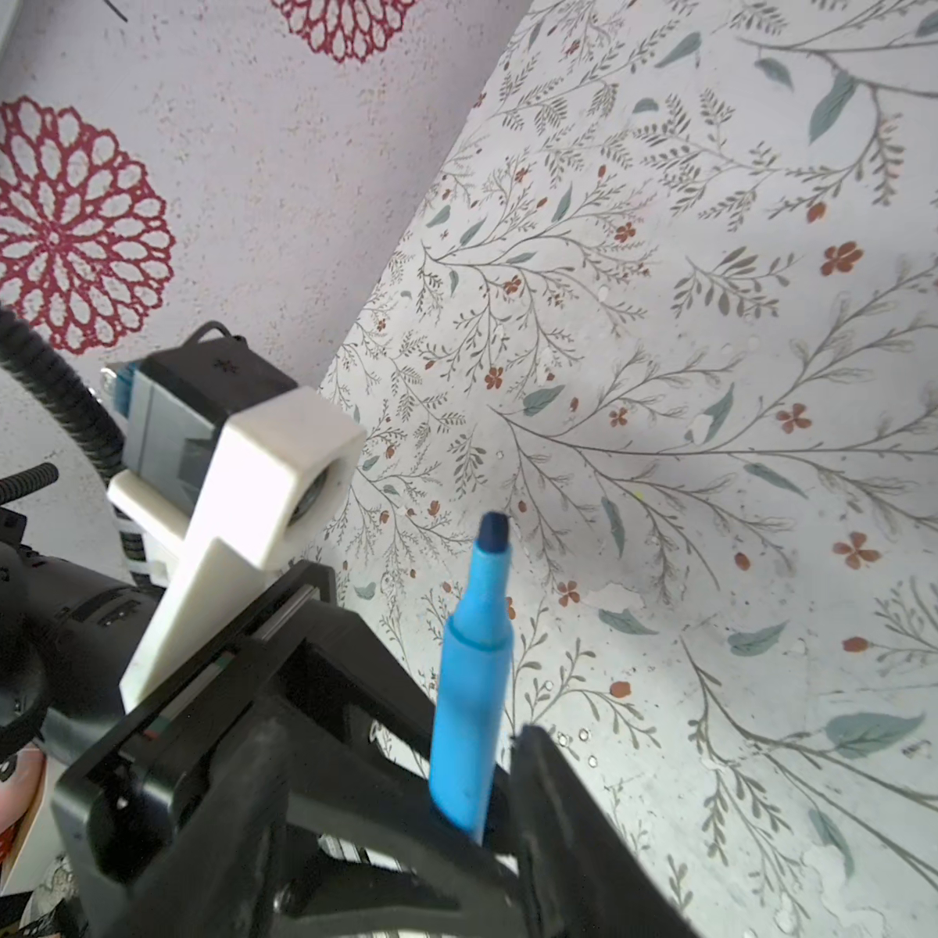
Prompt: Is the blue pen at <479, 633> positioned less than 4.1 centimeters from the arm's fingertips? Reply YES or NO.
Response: YES

